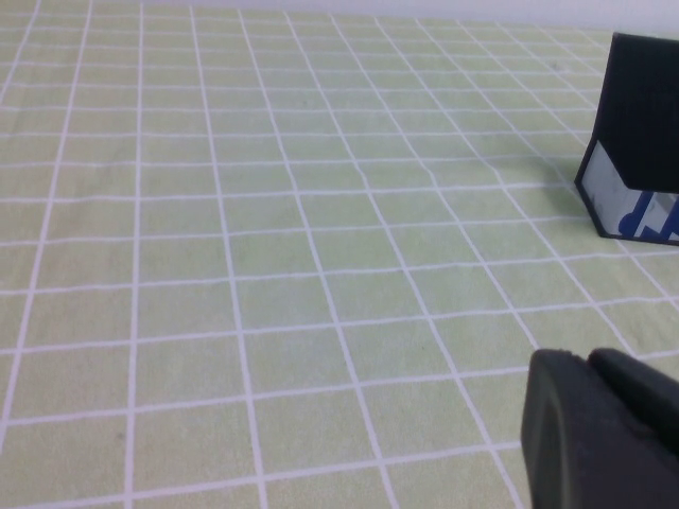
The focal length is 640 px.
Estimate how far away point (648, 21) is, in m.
0.782
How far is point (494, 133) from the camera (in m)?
0.522
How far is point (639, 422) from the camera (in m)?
0.086
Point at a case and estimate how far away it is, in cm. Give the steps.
Location: (636, 159)
Edges: (627, 34), (627, 239)
Span in the image = 239 − 34 = 205 px
Physical span ≈ 13.1 cm
Distance = focal length × physical span / span in the image = 640 × 13.1 / 205 = 40.9 cm
